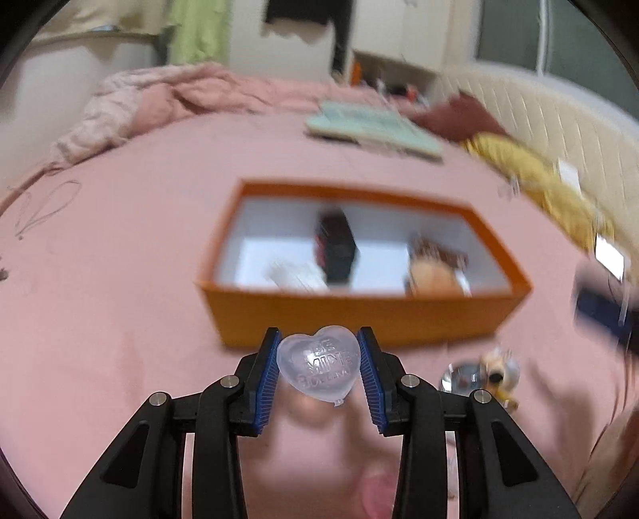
The surface at (433, 123) is how far from the camera, in m?
Answer:
0.840 metres
Find which of the surface at (183, 198) and the surface at (430, 126) lies farther from the camera.
Answer:
the surface at (430, 126)
In this photo, does the surface at (137, 250) lie less than 0.5 metres from the point the shot was taken from?
Answer:
yes
Can you tell how far the surface at (442, 406) is from the camera, in m?
Answer:
0.062 metres
Are the camera and the surface at (303, 396) separated by more than 0.08 metres?
Answer:
yes
How far does the surface at (230, 262) lie from the point of view of this shot, in m?
Answer:
0.185 metres
